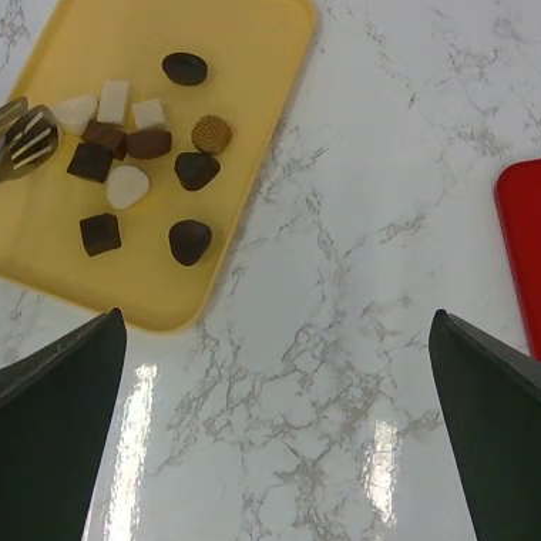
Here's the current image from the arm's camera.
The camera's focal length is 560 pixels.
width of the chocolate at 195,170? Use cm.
The real-world width of the chocolate at 195,170 is close to 3.2 cm.
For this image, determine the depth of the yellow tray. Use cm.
The scene depth at the yellow tray is 48.2 cm.
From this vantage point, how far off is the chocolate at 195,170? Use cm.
The scene depth at the chocolate at 195,170 is 42.3 cm.
